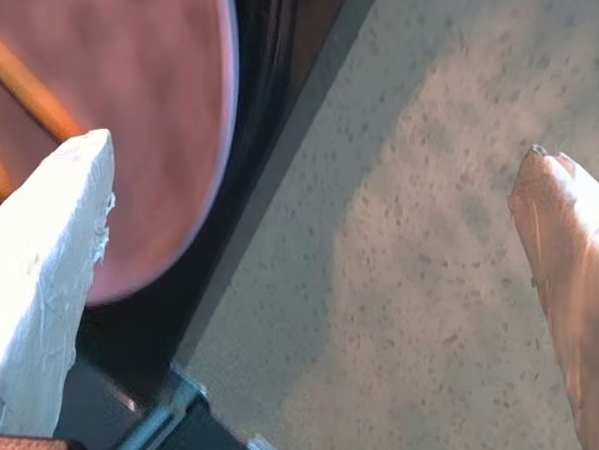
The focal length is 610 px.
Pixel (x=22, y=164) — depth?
25.2 cm
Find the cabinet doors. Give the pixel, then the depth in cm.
no cabinet doors in view
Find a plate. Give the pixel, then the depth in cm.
(x=122, y=41), 20.4 cm
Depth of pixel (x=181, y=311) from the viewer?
27.0 cm
